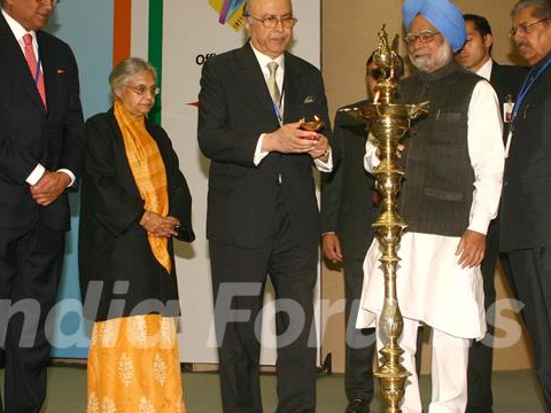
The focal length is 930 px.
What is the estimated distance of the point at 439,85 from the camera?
149 inches

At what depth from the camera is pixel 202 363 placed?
7290mm

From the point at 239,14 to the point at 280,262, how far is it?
3.82 m

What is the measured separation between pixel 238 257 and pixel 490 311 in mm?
2363

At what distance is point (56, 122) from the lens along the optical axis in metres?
3.73

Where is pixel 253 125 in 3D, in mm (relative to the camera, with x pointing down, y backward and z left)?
(-335, -3862, 93)

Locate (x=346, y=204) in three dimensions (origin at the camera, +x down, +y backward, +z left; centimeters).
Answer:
(-1, -512, -39)

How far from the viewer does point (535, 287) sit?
12.2 ft

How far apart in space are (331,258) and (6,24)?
2.30 metres

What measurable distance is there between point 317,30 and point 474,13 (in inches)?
47.8

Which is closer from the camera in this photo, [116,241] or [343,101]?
[116,241]

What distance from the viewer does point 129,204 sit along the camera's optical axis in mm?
4187

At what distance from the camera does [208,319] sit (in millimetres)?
7281

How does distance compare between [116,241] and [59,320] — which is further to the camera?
[59,320]

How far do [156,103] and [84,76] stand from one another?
83 centimetres

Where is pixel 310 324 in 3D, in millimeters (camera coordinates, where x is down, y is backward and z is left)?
(473, -3742, -141)

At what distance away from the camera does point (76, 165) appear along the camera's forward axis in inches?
148

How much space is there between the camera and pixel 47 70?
148 inches

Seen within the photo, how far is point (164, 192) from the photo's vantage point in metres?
4.45

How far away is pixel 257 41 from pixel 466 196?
42.0 inches
